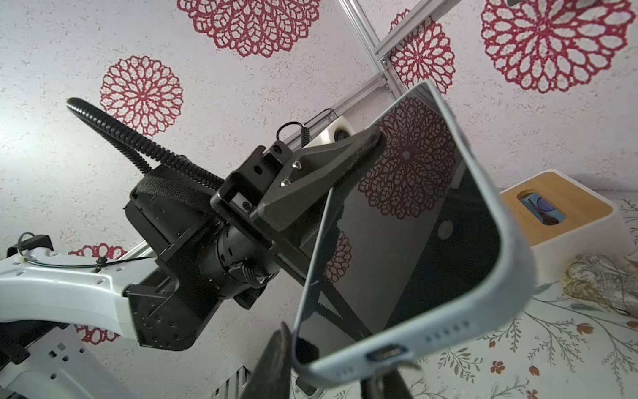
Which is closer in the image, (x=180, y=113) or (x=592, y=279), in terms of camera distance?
(x=592, y=279)

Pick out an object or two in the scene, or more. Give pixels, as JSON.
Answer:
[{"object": "light blue phone case", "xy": [441, 331]}]

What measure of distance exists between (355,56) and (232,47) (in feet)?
1.07

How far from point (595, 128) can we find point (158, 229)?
0.63 m

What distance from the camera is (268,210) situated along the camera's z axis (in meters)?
0.17

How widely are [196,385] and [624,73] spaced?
3.296 ft

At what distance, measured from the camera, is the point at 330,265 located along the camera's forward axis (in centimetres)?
10.8

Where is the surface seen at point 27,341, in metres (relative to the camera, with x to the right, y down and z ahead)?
(-0.323, 0.146, 0.329)

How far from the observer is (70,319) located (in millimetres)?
300

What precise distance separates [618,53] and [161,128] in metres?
0.84

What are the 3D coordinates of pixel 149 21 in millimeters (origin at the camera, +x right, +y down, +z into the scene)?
(-390, -383, 645)

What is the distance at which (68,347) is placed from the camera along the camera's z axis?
35.5 centimetres

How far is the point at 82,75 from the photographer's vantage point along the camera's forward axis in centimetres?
62.3

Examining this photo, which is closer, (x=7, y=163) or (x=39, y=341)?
(x=39, y=341)

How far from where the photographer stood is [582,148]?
0.48 metres

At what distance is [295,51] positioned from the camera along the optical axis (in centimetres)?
73.0

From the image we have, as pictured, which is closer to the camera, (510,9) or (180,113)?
(510,9)

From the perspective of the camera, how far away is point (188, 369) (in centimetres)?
72.2
